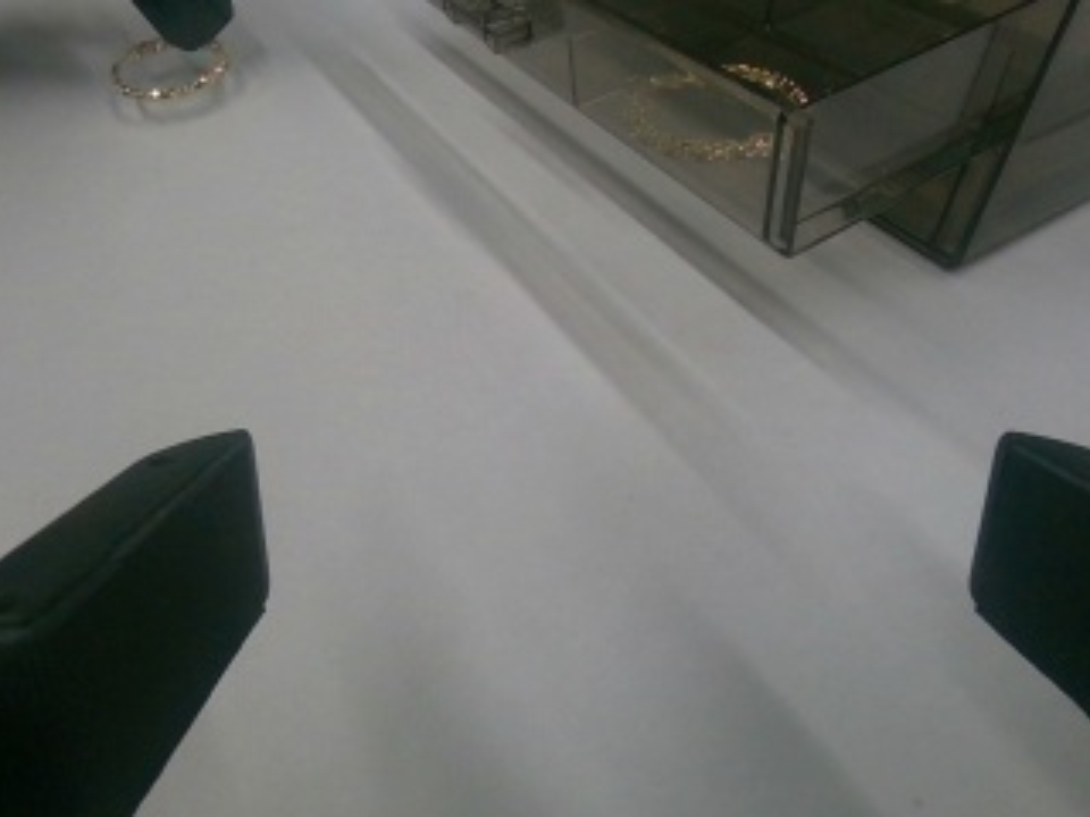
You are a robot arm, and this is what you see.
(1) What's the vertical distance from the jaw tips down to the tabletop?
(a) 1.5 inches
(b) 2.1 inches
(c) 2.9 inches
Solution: a
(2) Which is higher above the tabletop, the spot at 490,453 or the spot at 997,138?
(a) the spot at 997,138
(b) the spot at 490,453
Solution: a
